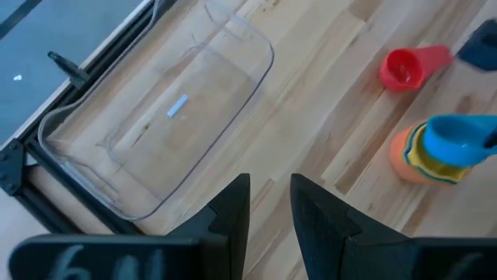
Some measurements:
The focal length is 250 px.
Do we move right or left to line up with the red cup at pixel [409, 64]?

Right

Do we move right or left to line up with the blue cup at pixel [458, 133]?

Right

